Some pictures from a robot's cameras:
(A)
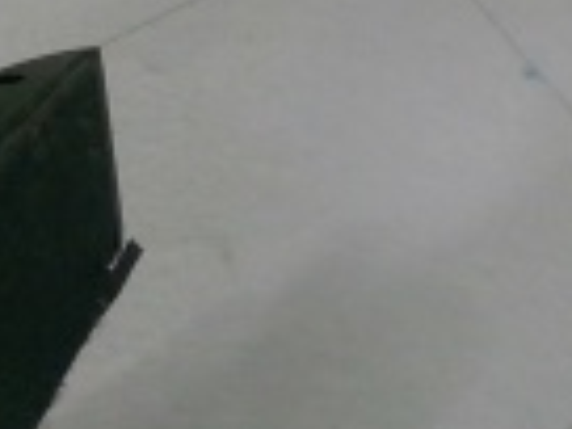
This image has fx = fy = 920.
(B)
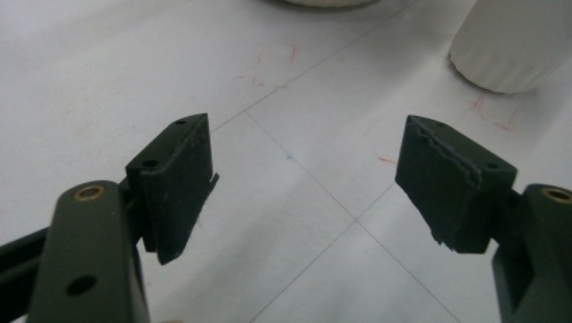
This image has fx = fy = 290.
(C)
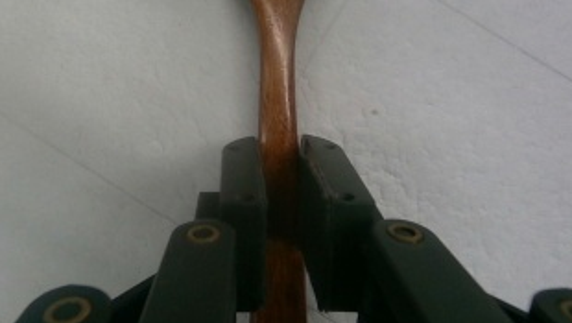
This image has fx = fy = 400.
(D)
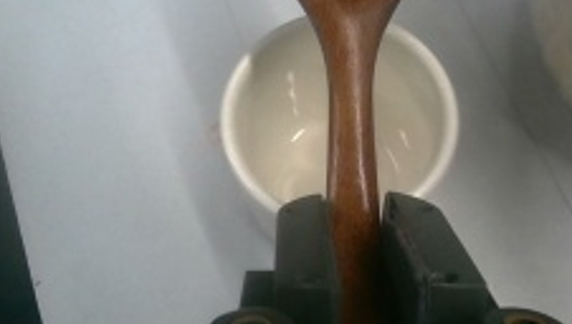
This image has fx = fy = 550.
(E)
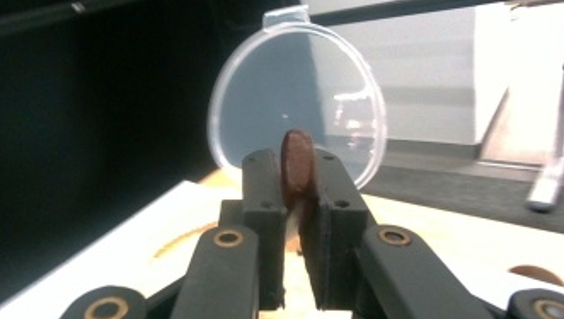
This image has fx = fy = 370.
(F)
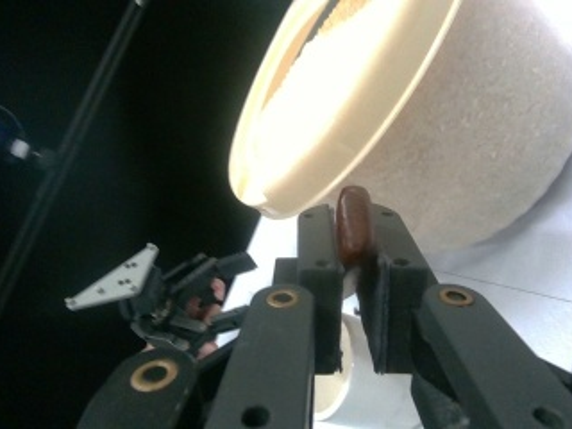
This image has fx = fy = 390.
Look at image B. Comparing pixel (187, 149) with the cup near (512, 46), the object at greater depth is the cup near (512, 46).
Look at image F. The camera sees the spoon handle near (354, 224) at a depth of 90 millimetres.
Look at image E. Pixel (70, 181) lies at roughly 1122 millimetres from the camera.
